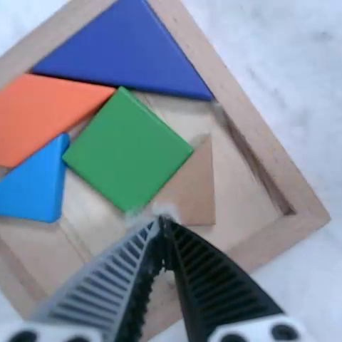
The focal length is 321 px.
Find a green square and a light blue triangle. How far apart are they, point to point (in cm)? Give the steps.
Green square: at (125, 157), depth: about 11.7 cm
Light blue triangle: at (28, 188), depth: about 11.9 cm
Difference across the image: about 3.8 cm
Depth difference = 11.9 - 11.7 = 0.2 cm
Straight-line distance = sqrt(difference across the image^2 + depth difference^2) = sqrt(3.8^2 + 0.2^2) = 3.8 cm
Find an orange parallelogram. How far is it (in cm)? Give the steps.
Position in the image: (21, 118)
Edges: (7, 84), (46, 142)
Size in pixels = sqrt((46 - 7)^2 + (142 - 84)^2) = 70 px
Real size: about 2.5 cm
Depth = focal length * real size / size in pixels = 321 * 2.5 / 70 = 11.5 cm
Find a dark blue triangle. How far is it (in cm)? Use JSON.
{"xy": [128, 50], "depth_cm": 11.4}
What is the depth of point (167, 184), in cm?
12.2
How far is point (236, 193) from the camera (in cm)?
12.5
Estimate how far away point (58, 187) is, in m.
0.121
